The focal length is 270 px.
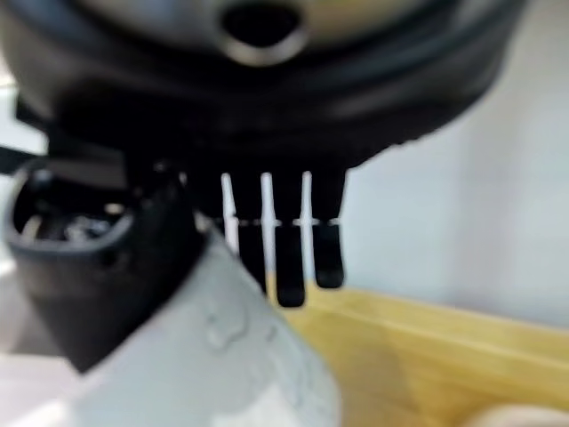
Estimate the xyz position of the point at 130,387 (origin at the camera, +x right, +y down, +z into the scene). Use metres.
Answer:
(-0.033, 0.035, 0.056)

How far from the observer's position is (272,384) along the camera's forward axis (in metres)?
0.076

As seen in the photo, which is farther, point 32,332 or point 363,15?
point 32,332

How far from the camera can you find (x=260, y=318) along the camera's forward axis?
0.265 feet

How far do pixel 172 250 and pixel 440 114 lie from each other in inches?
2.66

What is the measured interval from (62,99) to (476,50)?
0.074m

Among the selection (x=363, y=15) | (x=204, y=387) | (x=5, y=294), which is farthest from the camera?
(x=5, y=294)

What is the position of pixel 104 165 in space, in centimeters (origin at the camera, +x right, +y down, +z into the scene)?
(-3.9, -1.2, 5.8)

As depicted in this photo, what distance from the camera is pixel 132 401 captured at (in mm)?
55

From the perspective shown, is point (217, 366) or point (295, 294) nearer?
point (217, 366)

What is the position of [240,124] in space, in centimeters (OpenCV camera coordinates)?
(-0.8, -1.9, 5.1)

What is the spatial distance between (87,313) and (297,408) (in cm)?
6.2

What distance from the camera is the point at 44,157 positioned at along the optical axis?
0.059 meters

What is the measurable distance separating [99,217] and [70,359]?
3.5 cm

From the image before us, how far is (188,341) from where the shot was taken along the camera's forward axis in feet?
0.207

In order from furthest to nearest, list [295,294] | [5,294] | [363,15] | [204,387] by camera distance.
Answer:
[5,294], [295,294], [204,387], [363,15]

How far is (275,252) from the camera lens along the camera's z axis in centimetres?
12.4

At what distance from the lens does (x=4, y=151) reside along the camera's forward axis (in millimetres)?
209

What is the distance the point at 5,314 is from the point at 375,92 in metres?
0.273

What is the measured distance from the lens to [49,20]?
0.038m

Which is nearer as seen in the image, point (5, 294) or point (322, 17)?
point (322, 17)

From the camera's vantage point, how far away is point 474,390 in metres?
0.142
